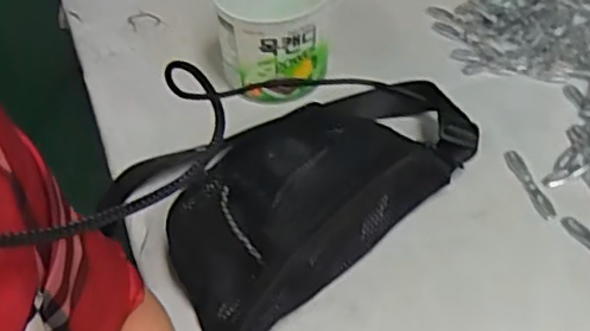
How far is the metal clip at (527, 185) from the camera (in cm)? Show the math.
Endpoints: (507, 151), (551, 218)
Physical size ≈ 6.1 cm
Size in the image = √((551 - 507)² + (218 - 151)²) = 80 px
Focal length ≈ 690 px
Depth = focal length · physical size / size in the image = 690 · 6.1 / 80 = 52.6 cm
